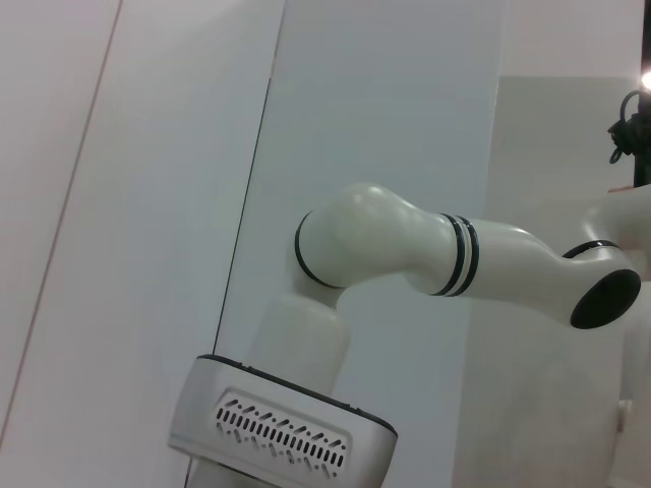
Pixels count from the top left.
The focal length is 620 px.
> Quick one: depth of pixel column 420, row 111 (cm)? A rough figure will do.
I'd estimate 102 centimetres.
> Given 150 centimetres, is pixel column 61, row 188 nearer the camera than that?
Yep
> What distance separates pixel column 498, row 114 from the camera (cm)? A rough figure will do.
Approximately 195 centimetres.
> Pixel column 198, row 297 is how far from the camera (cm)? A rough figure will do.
It's 91 centimetres away.
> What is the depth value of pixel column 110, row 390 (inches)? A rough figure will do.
Maybe 29 inches.
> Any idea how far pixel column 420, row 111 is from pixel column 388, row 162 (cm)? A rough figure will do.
They're about 10 centimetres apart.
